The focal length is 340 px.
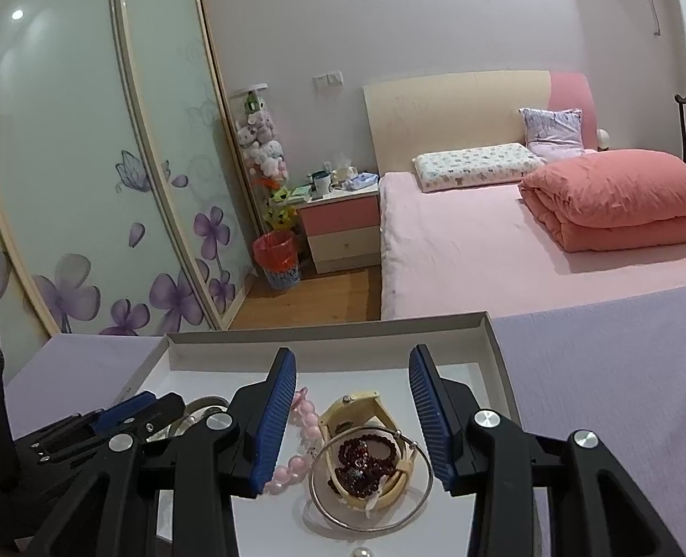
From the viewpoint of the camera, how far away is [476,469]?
66 mm

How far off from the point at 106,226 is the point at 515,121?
214.3 cm

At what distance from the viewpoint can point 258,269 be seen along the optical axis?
2206 millimetres

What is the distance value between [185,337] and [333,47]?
1980 mm

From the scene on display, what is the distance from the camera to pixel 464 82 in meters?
1.649

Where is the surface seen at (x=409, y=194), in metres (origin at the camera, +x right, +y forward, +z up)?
(0.322, 1.607, 0.409)

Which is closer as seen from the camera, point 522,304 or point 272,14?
point 522,304

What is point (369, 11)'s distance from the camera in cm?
155.4

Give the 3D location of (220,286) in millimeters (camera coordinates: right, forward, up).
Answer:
(-660, 1766, -44)

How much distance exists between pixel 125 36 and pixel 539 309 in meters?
1.833

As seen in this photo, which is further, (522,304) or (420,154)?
(420,154)

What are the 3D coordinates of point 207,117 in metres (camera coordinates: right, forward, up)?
(-0.804, 1.727, 0.937)

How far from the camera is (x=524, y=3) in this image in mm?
1354

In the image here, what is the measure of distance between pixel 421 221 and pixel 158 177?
1.142 meters

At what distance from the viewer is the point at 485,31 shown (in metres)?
1.509

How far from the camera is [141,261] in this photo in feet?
3.987

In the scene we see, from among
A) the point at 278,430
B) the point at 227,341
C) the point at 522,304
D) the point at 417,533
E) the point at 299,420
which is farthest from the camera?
the point at 522,304

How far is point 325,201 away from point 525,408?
170.7cm

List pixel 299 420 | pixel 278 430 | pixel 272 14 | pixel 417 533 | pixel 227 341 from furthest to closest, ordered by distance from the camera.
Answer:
pixel 272 14
pixel 227 341
pixel 299 420
pixel 417 533
pixel 278 430

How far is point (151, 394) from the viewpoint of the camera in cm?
23.3

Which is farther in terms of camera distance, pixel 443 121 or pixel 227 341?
pixel 443 121

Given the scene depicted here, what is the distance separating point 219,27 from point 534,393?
2426mm

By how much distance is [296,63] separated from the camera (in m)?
1.762
